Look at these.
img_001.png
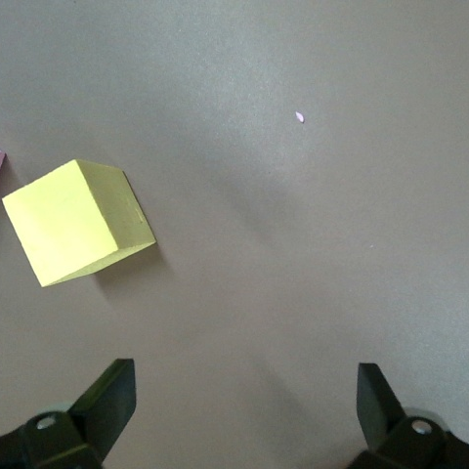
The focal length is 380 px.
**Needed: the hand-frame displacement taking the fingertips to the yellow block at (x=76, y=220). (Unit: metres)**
0.112 meters to the left, 0.067 meters up, 0.079 meters forward

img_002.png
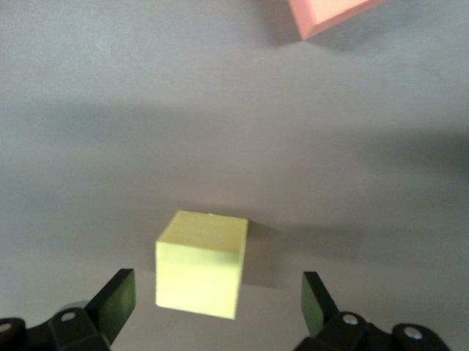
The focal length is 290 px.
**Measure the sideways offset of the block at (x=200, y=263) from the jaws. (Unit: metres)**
0.016 meters to the left

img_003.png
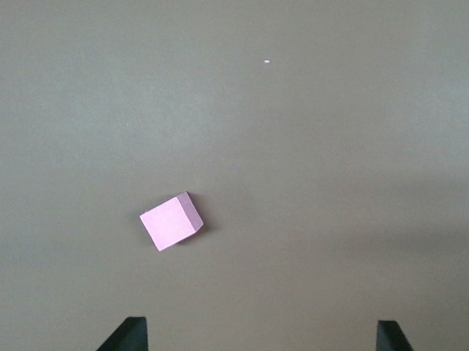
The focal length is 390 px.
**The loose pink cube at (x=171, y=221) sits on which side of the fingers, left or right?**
Left

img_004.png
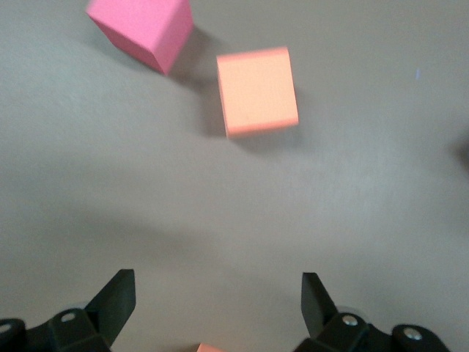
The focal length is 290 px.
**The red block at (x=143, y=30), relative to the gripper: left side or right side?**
Left

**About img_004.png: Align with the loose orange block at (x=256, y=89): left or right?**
Right

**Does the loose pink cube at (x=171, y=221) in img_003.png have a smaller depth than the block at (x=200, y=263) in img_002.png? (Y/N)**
N

